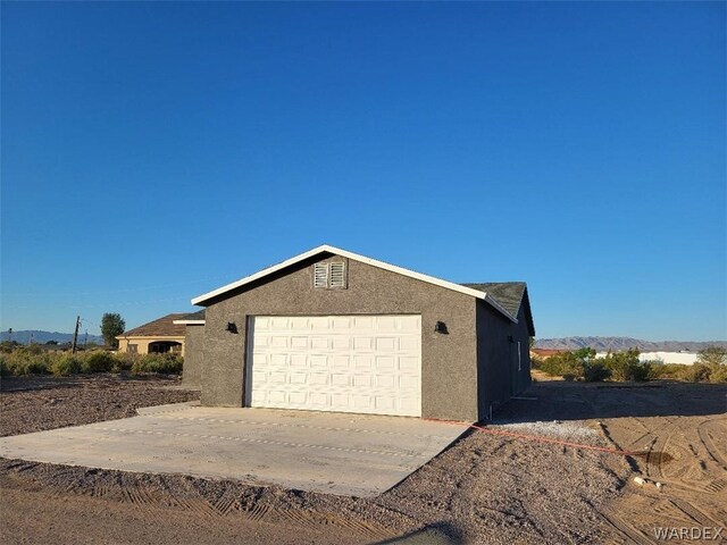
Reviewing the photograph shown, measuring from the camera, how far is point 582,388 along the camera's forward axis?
83.3 ft

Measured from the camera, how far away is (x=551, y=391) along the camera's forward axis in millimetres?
24266

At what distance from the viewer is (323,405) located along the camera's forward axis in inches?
551

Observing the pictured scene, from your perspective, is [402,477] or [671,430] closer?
[402,477]

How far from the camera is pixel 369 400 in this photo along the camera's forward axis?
44.3 ft

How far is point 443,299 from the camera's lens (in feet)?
42.5

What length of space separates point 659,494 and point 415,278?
727 centimetres

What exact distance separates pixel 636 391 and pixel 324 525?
21.7m

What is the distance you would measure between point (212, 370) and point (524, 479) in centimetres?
994

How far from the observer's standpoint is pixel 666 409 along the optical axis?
16.6 meters

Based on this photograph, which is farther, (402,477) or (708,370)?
(708,370)

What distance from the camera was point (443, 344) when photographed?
1280cm

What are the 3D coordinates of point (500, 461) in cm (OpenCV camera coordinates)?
(211, 292, 866)

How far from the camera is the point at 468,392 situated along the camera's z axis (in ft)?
40.9

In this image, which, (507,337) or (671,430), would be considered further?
(507,337)

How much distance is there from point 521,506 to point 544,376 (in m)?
36.1

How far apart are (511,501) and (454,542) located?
63.9 inches

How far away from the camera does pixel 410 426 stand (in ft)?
38.7

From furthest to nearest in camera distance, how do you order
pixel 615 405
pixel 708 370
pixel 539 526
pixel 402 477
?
pixel 708 370, pixel 615 405, pixel 402 477, pixel 539 526

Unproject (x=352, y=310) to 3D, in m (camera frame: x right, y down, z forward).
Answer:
(-0.27, 0.94, 13.82)

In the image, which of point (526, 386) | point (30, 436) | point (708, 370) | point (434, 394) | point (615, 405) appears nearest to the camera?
point (30, 436)

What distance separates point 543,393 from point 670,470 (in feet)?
49.0

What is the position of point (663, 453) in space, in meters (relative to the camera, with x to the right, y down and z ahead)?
(5.16, 3.11, 9.64)
